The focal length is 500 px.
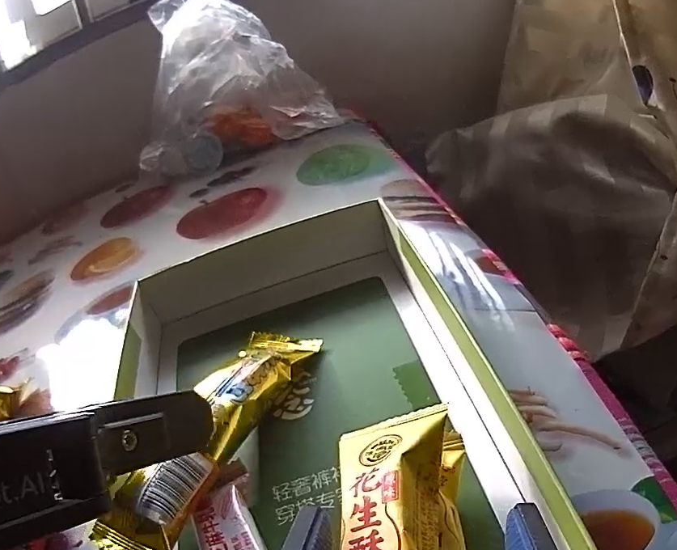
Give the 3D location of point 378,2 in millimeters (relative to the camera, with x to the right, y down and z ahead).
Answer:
(39, -372, 599)

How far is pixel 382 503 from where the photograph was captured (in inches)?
4.82

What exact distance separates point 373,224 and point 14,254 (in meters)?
0.500

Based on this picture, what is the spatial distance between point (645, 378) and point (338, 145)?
430mm

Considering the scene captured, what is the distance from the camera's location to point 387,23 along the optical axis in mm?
614

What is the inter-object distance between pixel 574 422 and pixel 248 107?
0.437 metres

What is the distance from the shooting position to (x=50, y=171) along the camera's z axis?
0.607 meters

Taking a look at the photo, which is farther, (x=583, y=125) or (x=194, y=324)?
(x=583, y=125)

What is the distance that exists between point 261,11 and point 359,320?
0.512 metres

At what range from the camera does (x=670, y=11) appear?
39.1cm

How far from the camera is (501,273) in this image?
0.263m

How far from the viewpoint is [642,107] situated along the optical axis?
477mm

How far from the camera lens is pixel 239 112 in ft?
1.672

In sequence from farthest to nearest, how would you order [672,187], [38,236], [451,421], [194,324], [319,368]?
[38,236] → [672,187] → [194,324] → [319,368] → [451,421]

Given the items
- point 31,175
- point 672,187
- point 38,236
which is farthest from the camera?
point 31,175

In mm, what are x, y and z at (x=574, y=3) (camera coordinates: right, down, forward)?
(284, -380, 538)

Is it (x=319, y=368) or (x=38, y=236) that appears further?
(x=38, y=236)

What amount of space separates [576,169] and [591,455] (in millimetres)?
432

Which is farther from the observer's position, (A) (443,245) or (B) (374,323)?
(A) (443,245)

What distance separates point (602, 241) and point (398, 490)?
1.536 feet

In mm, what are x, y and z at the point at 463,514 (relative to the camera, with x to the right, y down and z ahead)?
(42, 81, 151)

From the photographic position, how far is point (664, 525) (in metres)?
0.127

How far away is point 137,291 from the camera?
267 millimetres
